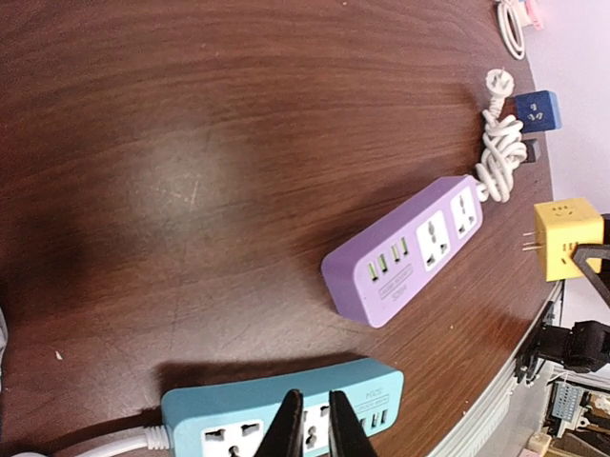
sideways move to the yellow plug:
right: 230 millimetres
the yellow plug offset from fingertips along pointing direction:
151 millimetres
